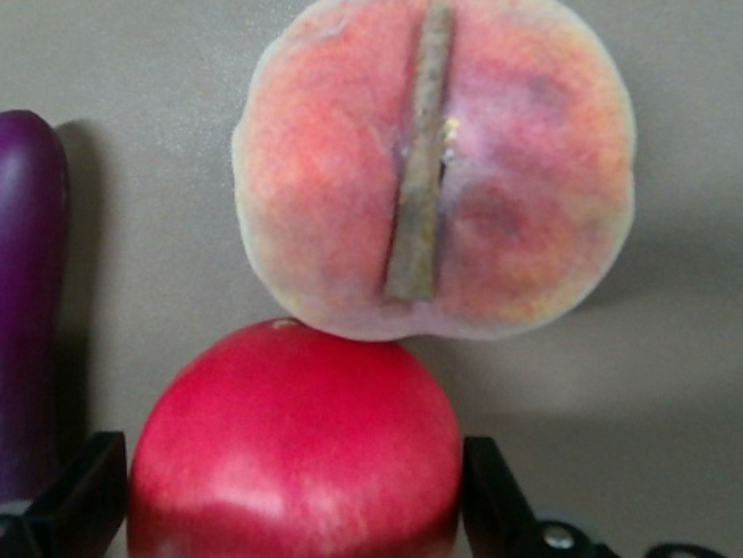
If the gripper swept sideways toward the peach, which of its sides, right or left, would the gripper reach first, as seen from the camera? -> left
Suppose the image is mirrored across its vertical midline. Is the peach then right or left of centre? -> left
